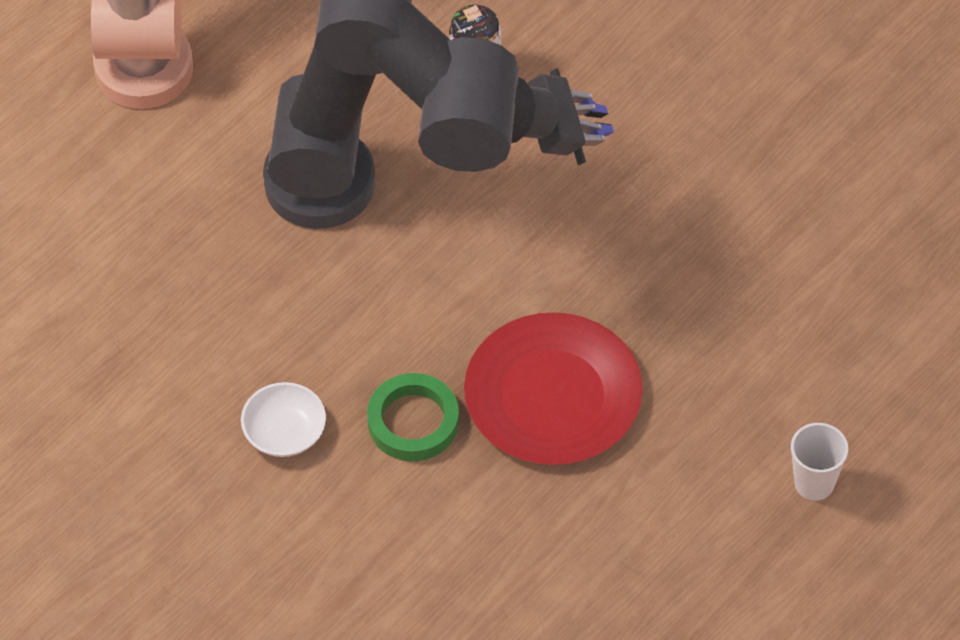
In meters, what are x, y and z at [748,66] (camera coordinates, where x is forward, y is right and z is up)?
(4.436, 0.344, 0.325)

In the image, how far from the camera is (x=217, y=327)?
4.230 m

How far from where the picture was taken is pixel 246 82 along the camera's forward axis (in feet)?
14.534

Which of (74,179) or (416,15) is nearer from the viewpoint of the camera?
(416,15)

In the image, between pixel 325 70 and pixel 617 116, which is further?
pixel 617 116

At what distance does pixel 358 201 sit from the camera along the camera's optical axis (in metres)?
4.291

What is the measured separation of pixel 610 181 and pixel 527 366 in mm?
295

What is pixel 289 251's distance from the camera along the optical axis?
428.9 centimetres

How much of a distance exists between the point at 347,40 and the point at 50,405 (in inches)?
23.24

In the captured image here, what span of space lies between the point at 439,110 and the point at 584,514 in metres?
0.520

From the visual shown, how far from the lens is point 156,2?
4305mm

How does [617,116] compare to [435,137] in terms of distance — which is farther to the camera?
[617,116]

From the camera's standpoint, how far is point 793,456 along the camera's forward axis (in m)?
4.026

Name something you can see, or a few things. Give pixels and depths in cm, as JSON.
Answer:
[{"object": "plate", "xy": [553, 388], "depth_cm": 417.3}]

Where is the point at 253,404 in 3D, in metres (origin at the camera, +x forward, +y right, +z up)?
(4.148, -0.272, -0.101)

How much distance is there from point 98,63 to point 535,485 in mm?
818

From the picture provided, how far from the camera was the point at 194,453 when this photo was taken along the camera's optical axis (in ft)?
13.562

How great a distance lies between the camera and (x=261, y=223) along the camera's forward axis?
4.312 metres
